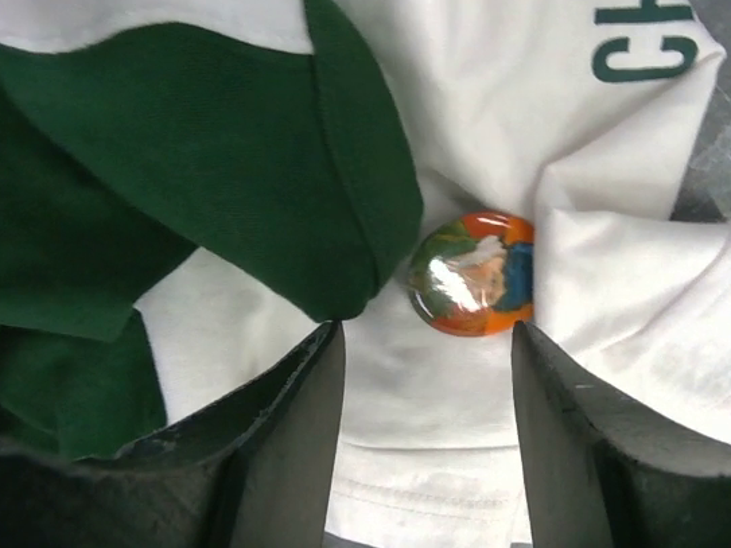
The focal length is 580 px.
A straight line from the surface at 90,49 to the surface at 405,341 would be eleven centimetres long.
In this image, the depth of the surface at 672,400 is roughly nineteen centimetres.
The camera depth at the surface at 291,523 is nine centimetres.
The straight-line distance between the surface at 360,467 and the surface at 681,467 is fifteen centimetres.
